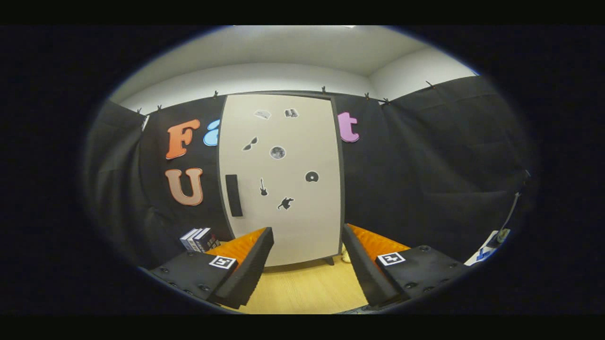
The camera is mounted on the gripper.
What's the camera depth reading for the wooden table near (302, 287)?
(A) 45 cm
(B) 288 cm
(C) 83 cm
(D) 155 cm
A
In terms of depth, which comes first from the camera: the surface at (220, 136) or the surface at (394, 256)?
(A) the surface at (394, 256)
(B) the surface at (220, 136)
A
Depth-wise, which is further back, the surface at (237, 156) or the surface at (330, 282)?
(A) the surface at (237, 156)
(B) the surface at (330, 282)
B
